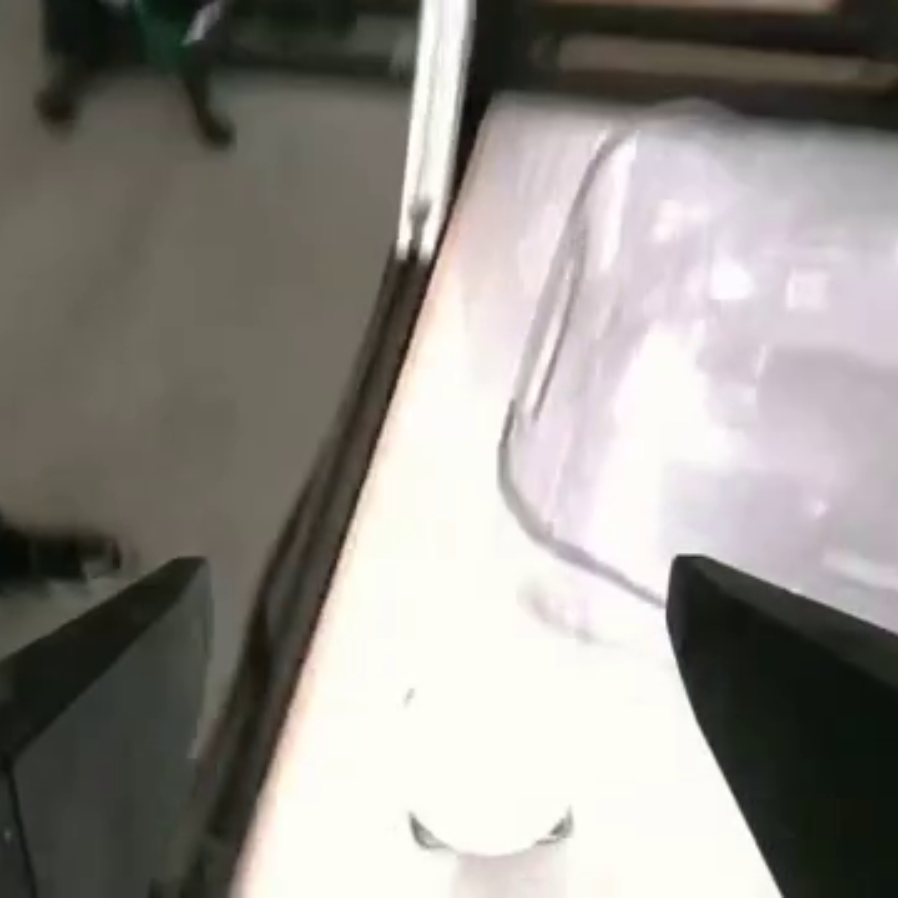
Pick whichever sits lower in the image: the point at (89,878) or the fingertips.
The point at (89,878)
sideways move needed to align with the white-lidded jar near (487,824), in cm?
right: 3.1
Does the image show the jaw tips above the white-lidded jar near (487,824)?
Yes
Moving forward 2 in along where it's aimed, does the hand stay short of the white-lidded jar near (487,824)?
Yes
